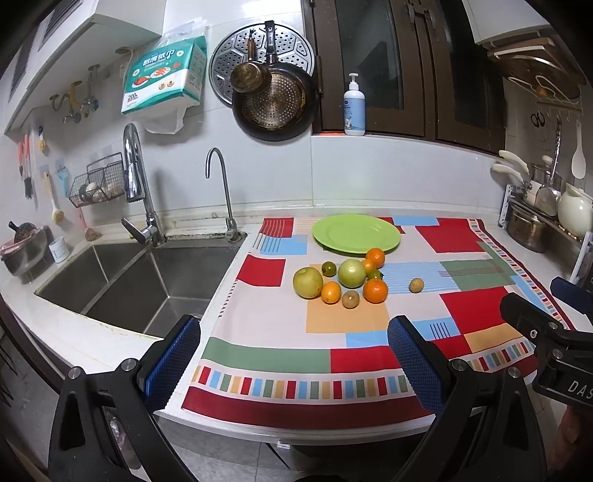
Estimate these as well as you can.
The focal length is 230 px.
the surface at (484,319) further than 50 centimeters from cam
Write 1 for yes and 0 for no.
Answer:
0
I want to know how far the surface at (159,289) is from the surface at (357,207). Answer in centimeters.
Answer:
Roughly 68.9 centimeters in a straight line.
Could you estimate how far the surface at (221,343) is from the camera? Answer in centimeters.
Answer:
I'd say 28.5 centimeters.
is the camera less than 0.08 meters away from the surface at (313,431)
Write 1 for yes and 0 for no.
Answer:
0
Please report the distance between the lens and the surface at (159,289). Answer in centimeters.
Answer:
Roughly 66.6 centimeters from the viewpoint.
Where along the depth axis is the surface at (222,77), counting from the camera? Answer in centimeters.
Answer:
Close to 47.4 centimeters.
